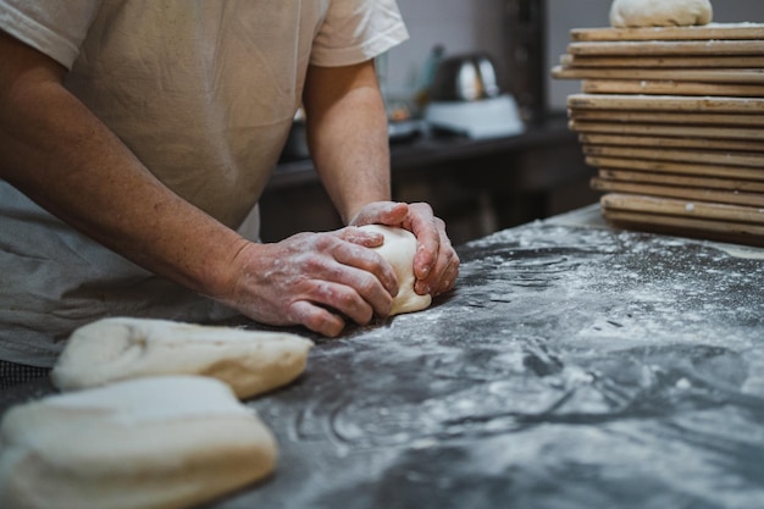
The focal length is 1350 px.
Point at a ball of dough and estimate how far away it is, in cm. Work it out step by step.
Location: (178, 354)
Opposite edges: (61, 354), (305, 357)
Span in pixels = √((305 − 61)² + (357 − 354)²) = 244 px
Physical span ≈ 21.0 cm
Distance = focal length × physical span ÷ span in pixels = 1350 × 21.0 ÷ 244 = 116.2 cm
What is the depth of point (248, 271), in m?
1.30
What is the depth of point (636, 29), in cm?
155.0
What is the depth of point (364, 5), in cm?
157.4
